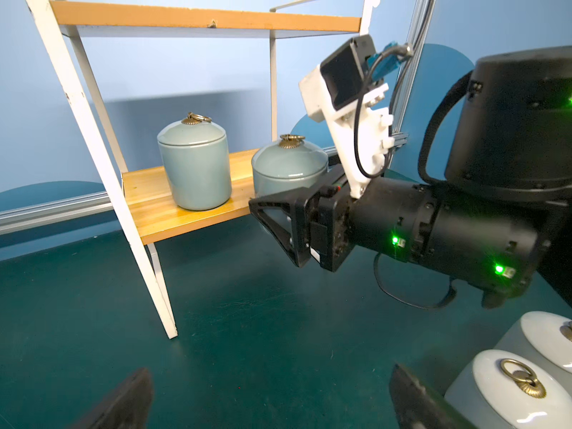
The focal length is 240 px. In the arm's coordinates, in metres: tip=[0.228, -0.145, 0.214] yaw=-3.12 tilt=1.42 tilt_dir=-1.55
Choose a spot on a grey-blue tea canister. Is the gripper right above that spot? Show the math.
Grey-blue tea canister: pixel (290, 169)
Spot straight below the gripper: below the image
Error right in the image: about 0.018 m
Error up in the image: about 0.160 m
Image right, in the arm's axes = (cos(yaw), sin(yaw)) = (cos(-3.12), sin(-3.12)) = (-1.000, -0.022)
Image up, in the arm's axes = (-sin(yaw), cos(yaw)) = (0.022, -1.000)
Move = error right * image right + error up * image up = 0.018 * (-1.000, -0.022) + 0.160 * (0.022, -1.000) = (-0.014, -0.160) m
New position = tip + move = (0.228, -0.145) + (-0.014, -0.160) = (0.214, -0.305) m
Distance to move = sqrt((-0.014)^2 + (-0.160)^2) = 0.161 m
Lined up (within 0.02 m)? 0.161 >= 0.02, so no
